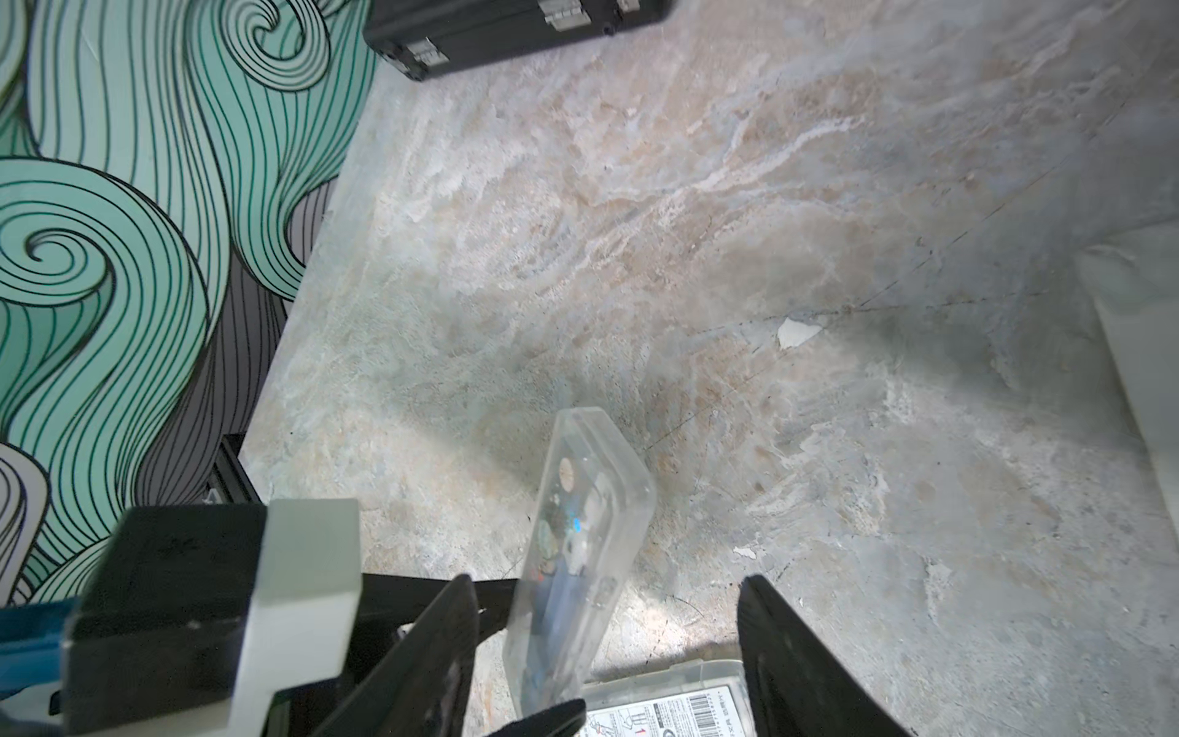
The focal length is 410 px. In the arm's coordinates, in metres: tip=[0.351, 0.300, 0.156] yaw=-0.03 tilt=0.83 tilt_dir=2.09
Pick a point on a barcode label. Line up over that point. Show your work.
Barcode label: at (702, 710)
Spot straight below the gripper: (736, 522)
Error right in the image ≈ -0.021 m
Error up in the image ≈ -0.084 m
Image right, in the arm's axes = (cos(yaw), sin(yaw)) = (cos(-0.03), sin(-0.03)) = (1.000, -0.030)
Image up, in the arm's axes = (-sin(yaw), cos(yaw)) = (0.030, 1.000)
Move = error right · image right + error up · image up = -0.021 · (1.000, -0.030) + (-0.084) · (0.030, 1.000) = (-0.024, -0.083) m
New position = tip + move = (0.351, 0.300) + (-0.024, -0.083) = (0.327, 0.217) m
Length of the move = √((-0.024)² + (-0.083)²) = 0.086 m
Lined up already (within 0.02 m)? 0.086 ≥ 0.02, so no
